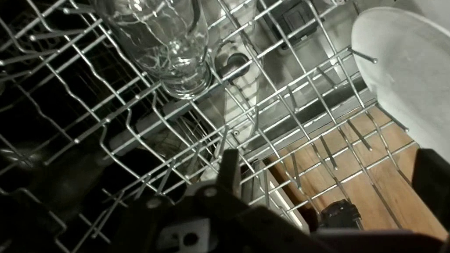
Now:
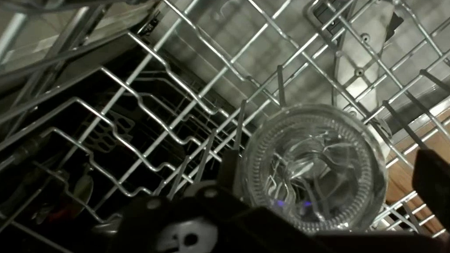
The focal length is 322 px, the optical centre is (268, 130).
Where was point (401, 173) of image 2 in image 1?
[318, 176]
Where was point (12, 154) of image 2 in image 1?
out of view
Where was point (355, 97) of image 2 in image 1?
[235, 15]
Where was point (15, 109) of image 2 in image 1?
out of view
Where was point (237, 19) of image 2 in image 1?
out of view
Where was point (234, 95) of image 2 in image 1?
hidden
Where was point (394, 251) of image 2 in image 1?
on the gripper
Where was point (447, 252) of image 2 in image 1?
on the gripper
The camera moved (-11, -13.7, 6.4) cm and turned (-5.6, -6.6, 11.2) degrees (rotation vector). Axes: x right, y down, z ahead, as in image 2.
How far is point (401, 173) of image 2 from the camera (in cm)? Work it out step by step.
Match in image 1: (318, 176)
Lens distortion: small
Without the rotation = (318, 176) rotated by (5.6, 6.6, -11.2) degrees = (361, 131)
Parallax in y = 131 - 173 = -42 px
Pixels from centre = 131 - 130 = 1 px
Depth = (focal length * move down - pixels from centre * move ahead) / parallax = (322 * (-13.7) - 1 * 6.4) / (-42) = (-4411.4 - 6.4) / (-42) = -4417.8 / (-42) = 105.2 cm
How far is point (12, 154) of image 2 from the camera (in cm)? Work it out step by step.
Match in image 1: out of view, so can't triangulate
Estimated depth ≈ 25.2 cm
